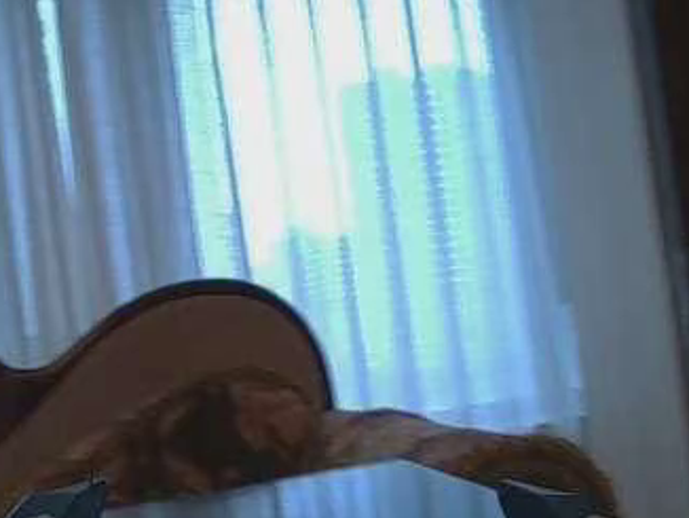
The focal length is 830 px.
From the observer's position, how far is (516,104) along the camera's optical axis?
3.046 metres

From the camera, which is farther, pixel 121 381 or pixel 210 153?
pixel 210 153

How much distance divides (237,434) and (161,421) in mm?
158

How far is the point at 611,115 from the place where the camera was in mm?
2177

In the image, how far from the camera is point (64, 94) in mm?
2539

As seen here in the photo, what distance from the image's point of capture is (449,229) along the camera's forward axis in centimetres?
289.9

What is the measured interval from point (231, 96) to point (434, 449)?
170.9 centimetres

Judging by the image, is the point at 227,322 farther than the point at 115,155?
No

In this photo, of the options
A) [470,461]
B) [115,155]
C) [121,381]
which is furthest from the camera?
[115,155]

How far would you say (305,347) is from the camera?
78.84 inches

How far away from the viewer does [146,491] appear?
1.593 m

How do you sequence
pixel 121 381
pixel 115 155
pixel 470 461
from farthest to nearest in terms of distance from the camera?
pixel 115 155 → pixel 121 381 → pixel 470 461

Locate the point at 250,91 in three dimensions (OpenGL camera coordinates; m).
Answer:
(-0.312, 0.545, -2.733)

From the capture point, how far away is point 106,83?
102.08 inches

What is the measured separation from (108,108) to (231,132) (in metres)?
0.396

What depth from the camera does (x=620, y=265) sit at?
2.201 m

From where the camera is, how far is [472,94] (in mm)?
2999

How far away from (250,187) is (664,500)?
4.928 ft

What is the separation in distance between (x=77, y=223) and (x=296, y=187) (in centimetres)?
71.9

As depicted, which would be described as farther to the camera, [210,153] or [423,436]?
[210,153]

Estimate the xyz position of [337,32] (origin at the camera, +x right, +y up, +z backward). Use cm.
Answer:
(-3.0, 76.3, -286.1)

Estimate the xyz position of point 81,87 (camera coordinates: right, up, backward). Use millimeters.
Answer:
(-826, 537, -2561)

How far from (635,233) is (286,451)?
3.464 ft
